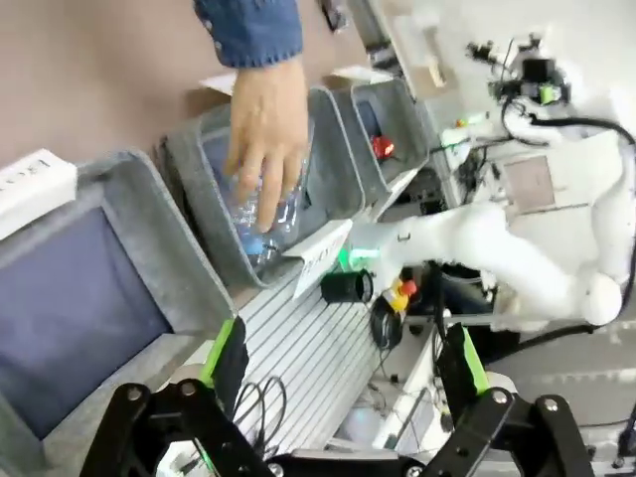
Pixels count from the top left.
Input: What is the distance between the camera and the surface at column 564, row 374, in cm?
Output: Around 200.6 cm.
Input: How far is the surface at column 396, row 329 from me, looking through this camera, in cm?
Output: Around 106.9 cm.
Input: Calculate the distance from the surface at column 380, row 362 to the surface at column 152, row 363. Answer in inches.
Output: Around 32.6 in.
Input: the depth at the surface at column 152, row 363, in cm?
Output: Around 34.5 cm.
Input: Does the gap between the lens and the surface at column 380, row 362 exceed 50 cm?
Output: Yep.
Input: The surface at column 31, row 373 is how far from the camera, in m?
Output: Around 0.263 m.
